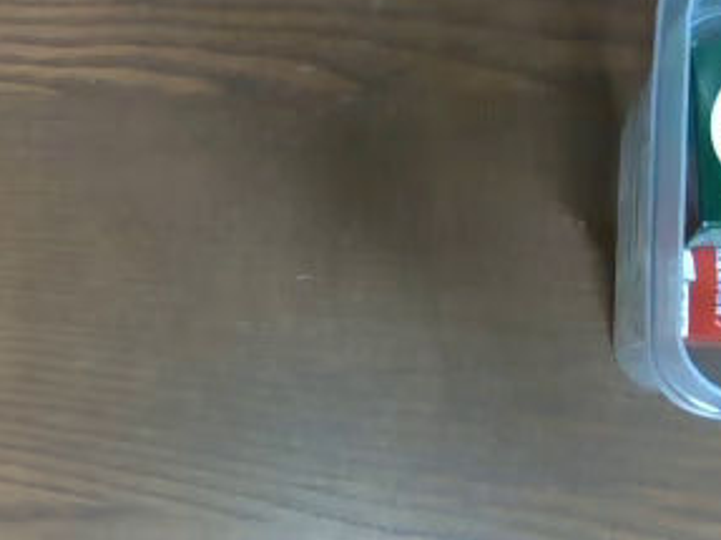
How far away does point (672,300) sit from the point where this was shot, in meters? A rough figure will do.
0.23 meters
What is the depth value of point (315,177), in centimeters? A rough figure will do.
35 centimeters
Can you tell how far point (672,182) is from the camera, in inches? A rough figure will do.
9 inches
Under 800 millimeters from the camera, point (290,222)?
Yep
